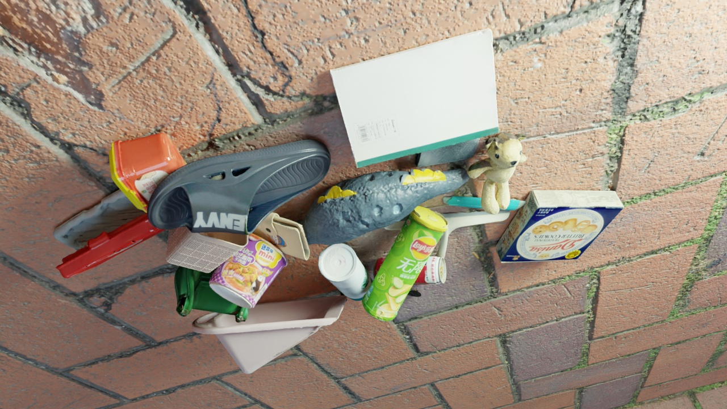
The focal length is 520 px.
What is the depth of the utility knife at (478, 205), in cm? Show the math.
Edges: (443, 201), (523, 205)
Physical size parallel to the image plane ≈ 14.4 cm
Apparent size = sqrt((523 - 443)^2 + (205 - 201)^2) = 80 px
Depth = focal length * physical size / apparent size = 520 * 14.4 / 80 = 93.6 cm
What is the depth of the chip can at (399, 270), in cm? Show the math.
Edges: (434, 211), (372, 316)
Physical size parallel to the image plane ≈ 22.0 cm
Apparent size = sqrt((434 - 372)^2 + (316 - 211)^2) = 122 px
Depth = focal length * physical size / apparent size = 520 * 22.0 / 122 = 93.8 cm
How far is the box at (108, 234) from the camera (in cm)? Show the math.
Edges: (56, 266), (148, 217)
Physical size parallel to the image plane ≈ 15.9 cm
Apparent size = sqrt((148 - 56)^2 + (266 - 217)^2) = 104 px
Depth = focal length * physical size / apparent size = 520 * 15.9 / 104 = 79.5 cm
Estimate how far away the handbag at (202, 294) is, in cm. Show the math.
Edges: (176, 301), (248, 309)
Physical size parallel to the image plane ≈ 12.7 cm
Apparent size = sqrt((248 - 176)^2 + (309 - 301)^2) = 72 px
Depth = focal length * physical size / apparent size = 520 * 12.7 / 72 = 91.7 cm
